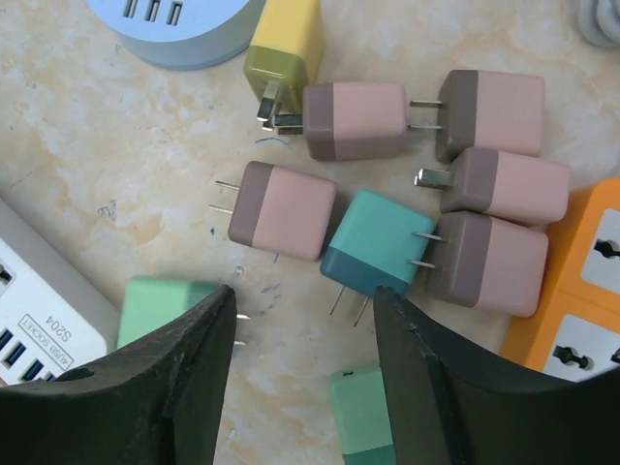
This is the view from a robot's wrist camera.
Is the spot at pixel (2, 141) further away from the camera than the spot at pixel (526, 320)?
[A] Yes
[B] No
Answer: [A]
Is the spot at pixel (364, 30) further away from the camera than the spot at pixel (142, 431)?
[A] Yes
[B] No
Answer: [A]
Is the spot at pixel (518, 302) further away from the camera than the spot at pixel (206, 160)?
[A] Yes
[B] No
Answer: [B]
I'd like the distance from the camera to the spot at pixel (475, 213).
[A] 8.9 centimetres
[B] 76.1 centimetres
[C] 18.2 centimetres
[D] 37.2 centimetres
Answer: [C]
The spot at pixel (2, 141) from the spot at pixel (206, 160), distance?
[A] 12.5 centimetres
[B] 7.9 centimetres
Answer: [A]
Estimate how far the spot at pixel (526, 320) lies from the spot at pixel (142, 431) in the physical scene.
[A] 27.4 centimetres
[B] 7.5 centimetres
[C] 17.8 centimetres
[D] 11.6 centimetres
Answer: [C]
